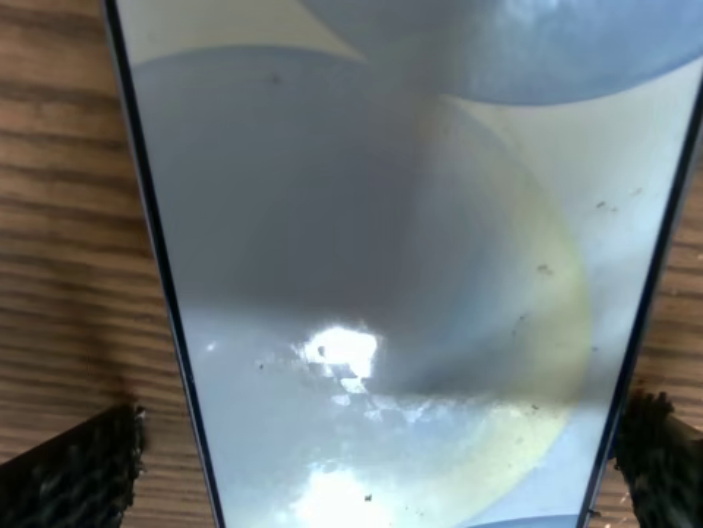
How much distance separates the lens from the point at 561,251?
2.69 inches

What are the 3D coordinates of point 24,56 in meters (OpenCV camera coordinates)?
(-0.047, -0.030, 0.069)

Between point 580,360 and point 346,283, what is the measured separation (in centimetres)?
4.0

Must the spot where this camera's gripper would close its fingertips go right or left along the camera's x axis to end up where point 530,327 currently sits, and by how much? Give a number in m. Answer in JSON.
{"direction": "right", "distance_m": 0.026}

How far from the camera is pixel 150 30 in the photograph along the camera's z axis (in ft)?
0.201

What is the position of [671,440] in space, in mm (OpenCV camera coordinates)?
(54, 30, 77)

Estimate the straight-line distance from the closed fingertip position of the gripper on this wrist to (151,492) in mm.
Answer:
51

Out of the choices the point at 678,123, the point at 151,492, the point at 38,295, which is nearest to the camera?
the point at 678,123

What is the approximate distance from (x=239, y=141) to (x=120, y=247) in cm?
3.1

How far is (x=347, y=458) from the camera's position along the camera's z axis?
0.089 meters

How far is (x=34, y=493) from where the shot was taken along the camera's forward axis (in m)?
0.068

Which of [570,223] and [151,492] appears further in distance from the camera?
[151,492]

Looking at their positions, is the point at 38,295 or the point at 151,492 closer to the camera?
the point at 38,295

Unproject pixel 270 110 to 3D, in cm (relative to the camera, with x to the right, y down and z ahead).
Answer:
(-1.1, -2.0, 6.4)

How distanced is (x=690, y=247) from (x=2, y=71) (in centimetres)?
11.0

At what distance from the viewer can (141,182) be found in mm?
76

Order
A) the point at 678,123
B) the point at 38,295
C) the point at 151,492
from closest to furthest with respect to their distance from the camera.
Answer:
1. the point at 678,123
2. the point at 38,295
3. the point at 151,492

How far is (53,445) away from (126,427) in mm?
16

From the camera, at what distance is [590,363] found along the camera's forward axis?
7.7 centimetres

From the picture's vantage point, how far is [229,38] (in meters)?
0.061

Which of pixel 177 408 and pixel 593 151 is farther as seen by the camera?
pixel 177 408

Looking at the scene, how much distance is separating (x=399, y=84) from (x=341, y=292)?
31 mm

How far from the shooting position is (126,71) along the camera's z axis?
64mm

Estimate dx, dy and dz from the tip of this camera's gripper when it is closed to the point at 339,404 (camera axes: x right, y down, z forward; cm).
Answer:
(-0.5, -0.9, -1.2)

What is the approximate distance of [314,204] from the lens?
6.9cm

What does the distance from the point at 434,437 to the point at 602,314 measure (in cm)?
3.6
